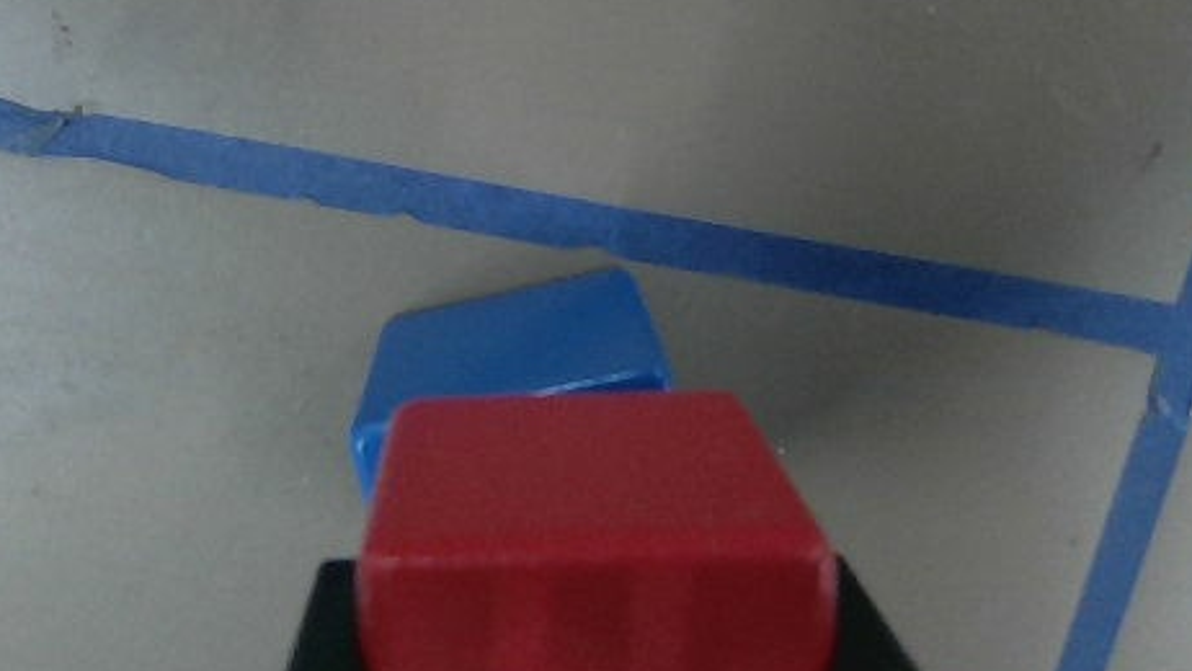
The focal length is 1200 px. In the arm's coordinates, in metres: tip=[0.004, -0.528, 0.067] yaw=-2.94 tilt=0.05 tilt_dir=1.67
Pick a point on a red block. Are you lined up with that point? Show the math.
Red block: pixel (597, 574)
Spot straight below the gripper: (578, 620)
Error right in the picture ≈ 0.001 m
Error up in the picture ≈ 0.019 m
Picture right, in the arm's axes = (cos(yaw), sin(yaw)) = (cos(-2.94), sin(-2.94)) = (-0.980, -0.200)
Picture up, in the arm's axes = (-sin(yaw), cos(yaw)) = (0.200, -0.980)
Move = error right × picture right + error up × picture up = 0.001 × (-0.980, -0.200) + 0.019 × (0.200, -0.980) = (0.003, -0.019) m
Goal = tip + move = (0.004, -0.528) + (0.003, -0.019) = (0.007, -0.547) m
Distance to move = √(0.003² + (-0.019)²) = 0.019 m
Lined up (within 0.02 m)? 0.019 < 0.02, so yes
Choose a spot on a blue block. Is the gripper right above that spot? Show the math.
Blue block: pixel (579, 331)
Spot straight below the gripper: (578, 620)
Error right in the picture ≈ 0.003 m
Error up in the picture ≈ 0.028 m
Picture right, in the arm's axes = (cos(yaw), sin(yaw)) = (cos(-2.94), sin(-2.94)) = (-0.980, -0.200)
Picture up, in the arm's axes = (-sin(yaw), cos(yaw)) = (0.200, -0.980)
Move = error right × picture right + error up × picture up = 0.003 × (-0.980, -0.200) + 0.028 × (0.200, -0.980) = (0.003, -0.028) m
Goal = tip + move = (0.004, -0.528) + (0.003, -0.028) = (0.007, -0.556) m
Distance to move = √(0.003² + (-0.028)²) = 0.028 m
Lined up (within 0.02 m)? 0.028 ≥ 0.02, so no
